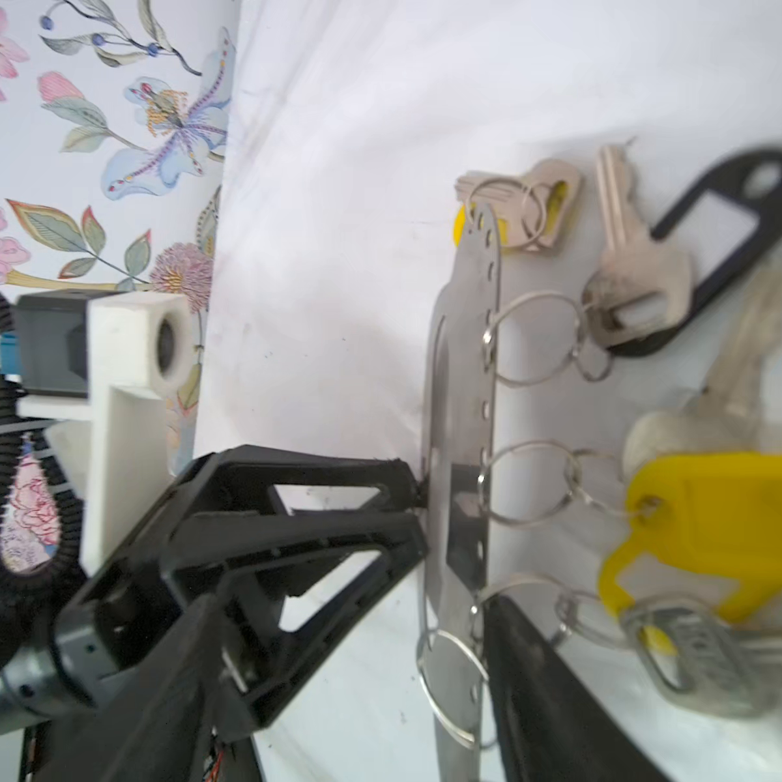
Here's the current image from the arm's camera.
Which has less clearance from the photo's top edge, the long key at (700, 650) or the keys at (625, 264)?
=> the keys
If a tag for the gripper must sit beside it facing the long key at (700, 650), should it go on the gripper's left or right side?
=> right
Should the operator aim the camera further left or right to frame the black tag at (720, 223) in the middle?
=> right
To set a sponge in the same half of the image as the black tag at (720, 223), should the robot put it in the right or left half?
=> right
